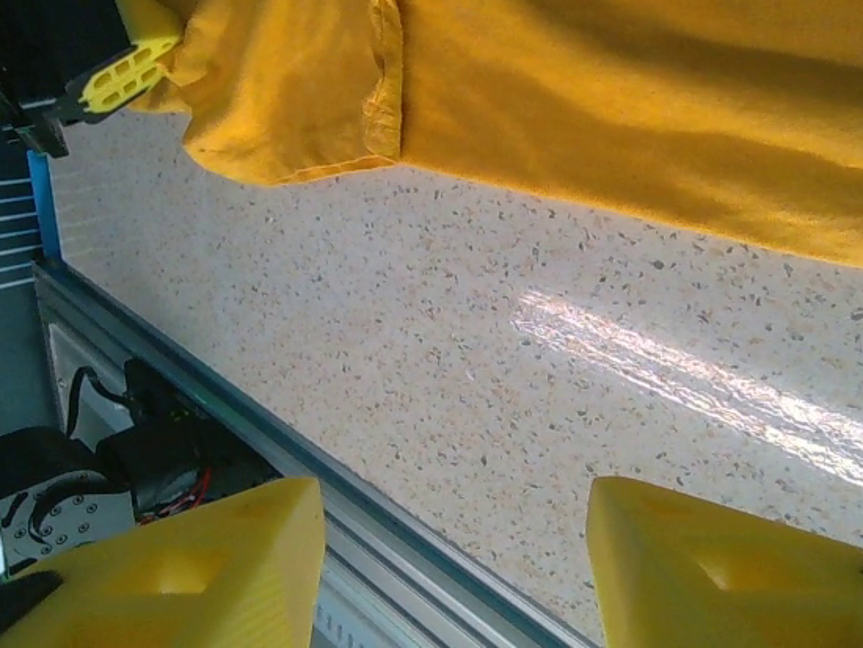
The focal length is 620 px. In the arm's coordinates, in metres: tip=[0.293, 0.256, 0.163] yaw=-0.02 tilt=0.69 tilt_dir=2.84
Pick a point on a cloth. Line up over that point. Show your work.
Cloth: at (710, 63)
Going straight down, the gripper lands at: (730, 278)
Offset right in the picture ≈ -0.011 m
Offset up in the picture ≈ 0.070 m
Picture right, in the arm's axes = (cos(yaw), sin(yaw)) = (cos(-0.02), sin(-0.02)) = (1.000, -0.020)
Picture up, in the arm's axes = (-sin(yaw), cos(yaw)) = (0.020, 1.000)
Move = offset right * picture right + offset up * picture up = -0.011 * (1.000, -0.020) + 0.070 * (0.020, 1.000) = (-0.010, 0.070) m
New position = tip + move = (0.293, 0.256) + (-0.010, 0.070) = (0.283, 0.326) m
Length of the move = sqrt((-0.010)^2 + 0.070^2) = 0.071 m
Lined up before moving (within 0.02 m)? 0.071 >= 0.02, so no
